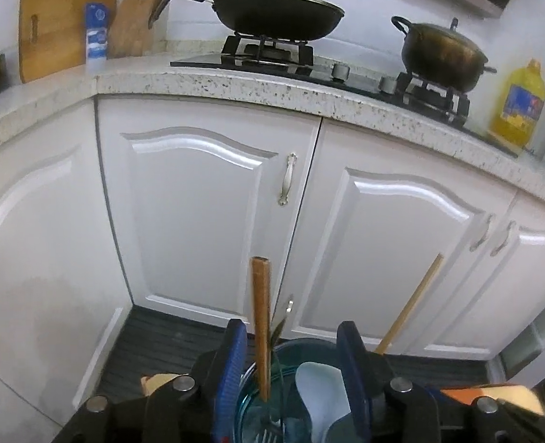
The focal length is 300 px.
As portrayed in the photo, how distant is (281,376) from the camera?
20.0cm

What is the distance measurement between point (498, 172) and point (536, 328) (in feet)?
2.381

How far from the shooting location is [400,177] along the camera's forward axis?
514 mm

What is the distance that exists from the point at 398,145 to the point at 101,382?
37.03 inches

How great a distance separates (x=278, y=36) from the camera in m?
0.606

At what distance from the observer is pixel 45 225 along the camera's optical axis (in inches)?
16.76

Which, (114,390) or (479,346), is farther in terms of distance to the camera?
(479,346)

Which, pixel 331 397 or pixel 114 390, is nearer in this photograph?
pixel 331 397

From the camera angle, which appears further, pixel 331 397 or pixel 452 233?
pixel 452 233

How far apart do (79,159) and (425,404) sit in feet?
2.094

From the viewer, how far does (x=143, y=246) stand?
70.5 centimetres

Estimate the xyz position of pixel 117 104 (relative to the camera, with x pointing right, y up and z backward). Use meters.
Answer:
(-0.302, 0.237, -0.493)

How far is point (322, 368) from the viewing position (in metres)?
0.193

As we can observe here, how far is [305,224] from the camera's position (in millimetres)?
602

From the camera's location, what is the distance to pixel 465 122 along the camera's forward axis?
611 millimetres

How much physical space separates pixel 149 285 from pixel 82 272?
0.813 feet

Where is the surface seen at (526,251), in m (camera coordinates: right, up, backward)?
(0.638, -0.050, -0.543)
